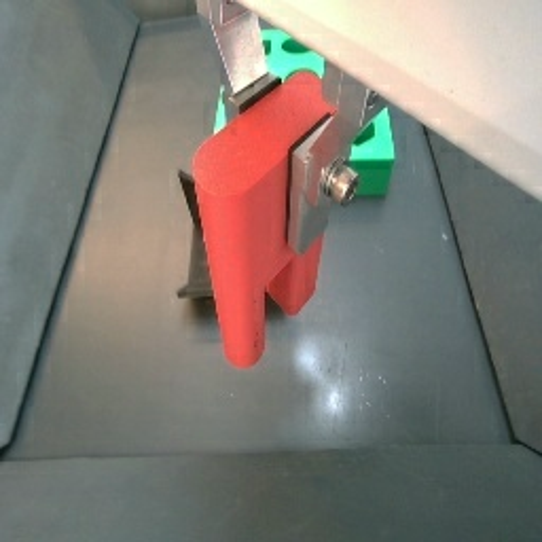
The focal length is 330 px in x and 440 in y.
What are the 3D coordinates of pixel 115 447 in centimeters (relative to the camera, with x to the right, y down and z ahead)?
(-15.3, 13.6, 33.5)

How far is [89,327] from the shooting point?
0.396 m

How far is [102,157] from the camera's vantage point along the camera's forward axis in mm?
520

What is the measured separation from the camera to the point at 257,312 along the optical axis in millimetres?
158

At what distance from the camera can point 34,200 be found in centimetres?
43.1

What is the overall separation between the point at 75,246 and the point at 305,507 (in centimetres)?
38.7

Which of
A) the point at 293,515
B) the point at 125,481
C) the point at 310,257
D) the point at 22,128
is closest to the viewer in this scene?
the point at 310,257

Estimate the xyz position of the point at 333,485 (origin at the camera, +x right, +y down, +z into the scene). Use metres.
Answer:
(0.057, 0.133, 0.271)

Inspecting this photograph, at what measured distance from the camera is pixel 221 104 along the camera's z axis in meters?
0.466

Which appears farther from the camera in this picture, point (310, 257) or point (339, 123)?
point (310, 257)

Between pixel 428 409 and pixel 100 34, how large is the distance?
0.686 metres

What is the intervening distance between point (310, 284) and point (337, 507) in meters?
0.145

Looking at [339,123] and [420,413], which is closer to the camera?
[339,123]

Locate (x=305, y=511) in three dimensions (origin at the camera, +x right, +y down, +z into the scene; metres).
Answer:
(0.032, 0.140, 0.254)

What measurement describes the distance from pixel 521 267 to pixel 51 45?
0.682m

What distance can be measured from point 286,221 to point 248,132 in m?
0.032

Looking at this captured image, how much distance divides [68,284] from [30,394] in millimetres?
108

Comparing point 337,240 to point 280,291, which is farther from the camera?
point 337,240

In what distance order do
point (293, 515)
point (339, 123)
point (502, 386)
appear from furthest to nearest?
point (502, 386) → point (293, 515) → point (339, 123)

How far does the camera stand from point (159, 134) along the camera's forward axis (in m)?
0.530

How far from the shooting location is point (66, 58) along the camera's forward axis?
53.3 cm

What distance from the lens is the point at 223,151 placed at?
0.115 meters

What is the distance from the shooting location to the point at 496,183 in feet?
1.210
